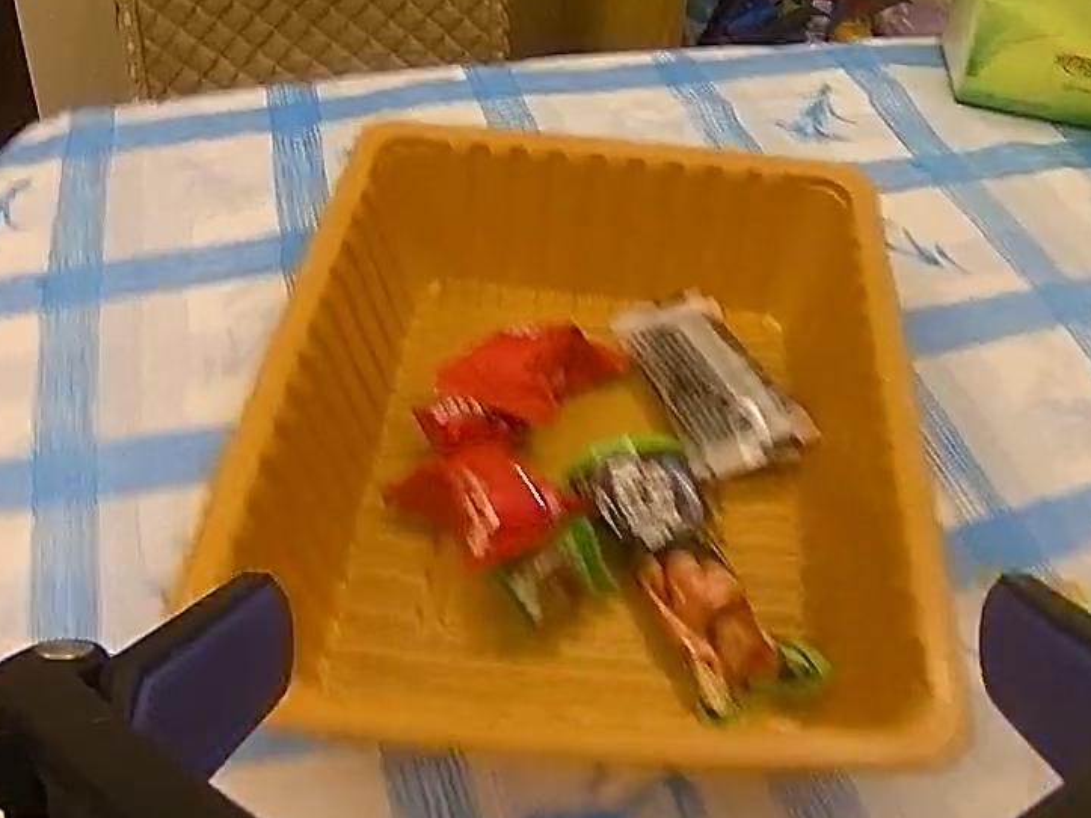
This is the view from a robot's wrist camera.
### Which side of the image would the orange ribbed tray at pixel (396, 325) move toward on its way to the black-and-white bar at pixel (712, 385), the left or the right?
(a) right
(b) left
(a) right

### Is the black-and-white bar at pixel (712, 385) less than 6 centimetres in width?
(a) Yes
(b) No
(a) Yes

